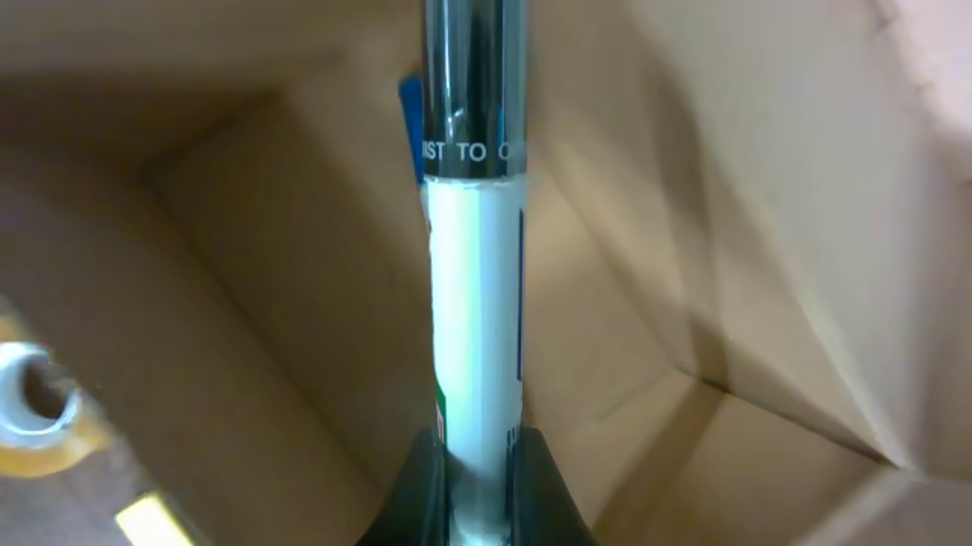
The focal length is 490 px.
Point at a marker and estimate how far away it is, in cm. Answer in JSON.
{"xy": [474, 44], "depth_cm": 6.5}
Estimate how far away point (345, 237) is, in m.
0.188
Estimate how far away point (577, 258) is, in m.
0.199
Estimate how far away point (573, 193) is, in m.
0.193
